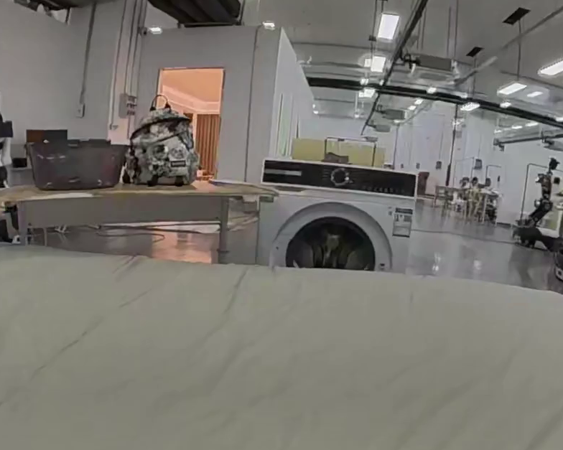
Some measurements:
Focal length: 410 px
the spot at (x=259, y=132) range from camera (mm): 6498
viewer distance to the spot at (x=160, y=402) (mm): 408
distance from camera to the spot at (x=414, y=410) (mm): 404
which nearer the spot at (x=418, y=393) vs the spot at (x=270, y=161): spot at (x=418, y=393)
depth order the spot at (x=99, y=81) vs the spot at (x=527, y=392) - farther: spot at (x=99, y=81)
range the spot at (x=259, y=132) to the spot at (x=270, y=161) (mm): 5123
